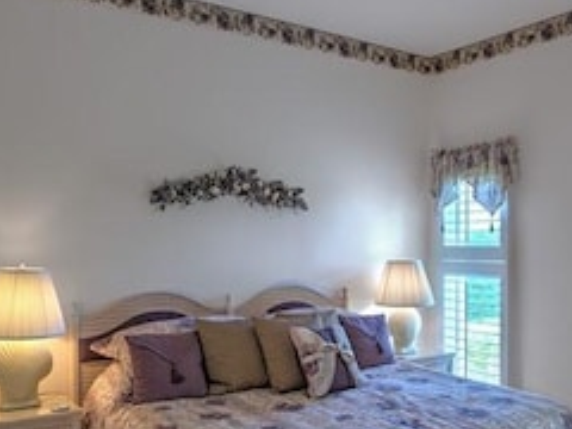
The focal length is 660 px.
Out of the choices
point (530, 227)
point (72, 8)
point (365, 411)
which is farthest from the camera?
point (530, 227)

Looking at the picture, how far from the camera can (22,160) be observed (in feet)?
12.1

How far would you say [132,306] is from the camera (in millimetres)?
3919

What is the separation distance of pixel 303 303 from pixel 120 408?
160cm

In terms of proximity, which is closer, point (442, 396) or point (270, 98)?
point (442, 396)

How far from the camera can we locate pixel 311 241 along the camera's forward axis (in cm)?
470

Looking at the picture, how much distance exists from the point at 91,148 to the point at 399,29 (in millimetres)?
2295

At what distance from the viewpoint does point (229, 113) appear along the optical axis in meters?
4.38

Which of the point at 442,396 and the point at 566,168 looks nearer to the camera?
the point at 442,396

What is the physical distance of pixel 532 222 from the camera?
179 inches

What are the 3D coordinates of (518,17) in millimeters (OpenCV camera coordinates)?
(1584, -1325, 4415)

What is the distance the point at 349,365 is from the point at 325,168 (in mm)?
1746

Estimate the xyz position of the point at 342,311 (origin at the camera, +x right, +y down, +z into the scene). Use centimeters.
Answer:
(40, 68, 456)

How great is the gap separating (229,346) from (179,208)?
1011 mm

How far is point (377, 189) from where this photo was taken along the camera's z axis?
5.04m

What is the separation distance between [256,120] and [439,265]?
1944 millimetres

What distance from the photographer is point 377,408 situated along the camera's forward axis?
10.0 ft

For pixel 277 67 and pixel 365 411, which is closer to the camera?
pixel 365 411

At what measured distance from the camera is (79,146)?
152 inches

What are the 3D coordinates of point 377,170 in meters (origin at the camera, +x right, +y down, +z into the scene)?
(0.72, -0.33, 5.05)

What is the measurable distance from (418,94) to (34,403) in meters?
3.60

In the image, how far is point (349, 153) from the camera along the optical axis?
16.1 feet

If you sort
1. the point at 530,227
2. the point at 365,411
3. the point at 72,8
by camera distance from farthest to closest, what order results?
the point at 530,227 → the point at 72,8 → the point at 365,411
